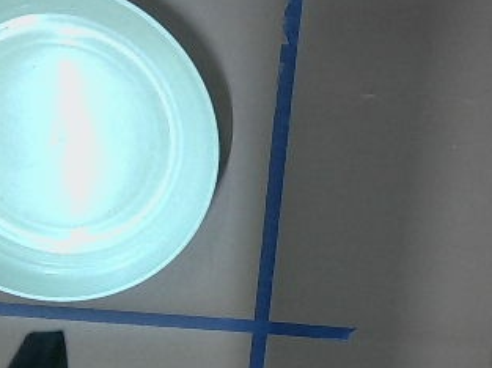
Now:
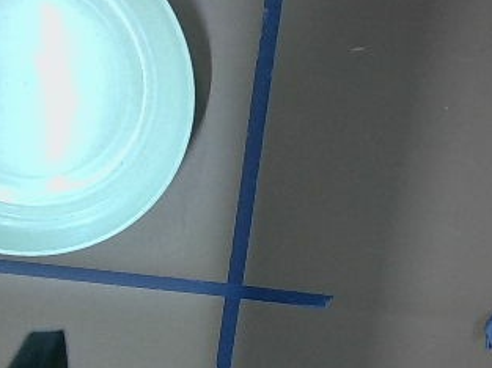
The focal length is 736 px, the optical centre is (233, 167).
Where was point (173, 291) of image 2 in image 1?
[203, 329]
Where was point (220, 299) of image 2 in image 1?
[248, 335]
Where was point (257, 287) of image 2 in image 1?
[282, 322]
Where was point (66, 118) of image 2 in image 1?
[99, 171]
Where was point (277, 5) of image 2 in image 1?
[292, 59]
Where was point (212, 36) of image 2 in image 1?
[233, 90]
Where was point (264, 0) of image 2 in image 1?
[280, 55]
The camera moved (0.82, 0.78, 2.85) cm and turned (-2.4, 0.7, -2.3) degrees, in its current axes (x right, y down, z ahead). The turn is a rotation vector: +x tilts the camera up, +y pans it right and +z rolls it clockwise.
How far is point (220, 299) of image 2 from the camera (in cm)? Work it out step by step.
Same point in image 1: (248, 335)
Lens distortion: small
With the camera's turn undone = (248, 335) rotated by (2.4, -0.7, 2.3) degrees = (233, 303)
Shift in x = 233 - 220 = 13 px
Pixels from centre = 233 - 233 = 0 px
Depth = (focal length * move right - pixels from centre * move ahead) / shift = (736 * 0.82 - 0 * 2.85) / 13 = (603.52 - 0) / 13 = 603.52 / 13 = 46.4 cm
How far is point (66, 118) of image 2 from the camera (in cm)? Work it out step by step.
Same point in image 1: (99, 171)
Lens distortion: small
With the camera's turn undone = (99, 171) rotated by (2.4, -0.7, 2.3) degrees = (90, 135)
Shift in x = 90 - 66 = 24 px
Pixels from centre = 90 - 233 = -143 px
Depth = (focal length * move right - pixels from centre * move ahead) / shift = (736 * 0.82 - (-143) * 2.85) / 24 = (603.52 - (-407.55)) / 24 = 1011.07 / 24 = 42.1 cm
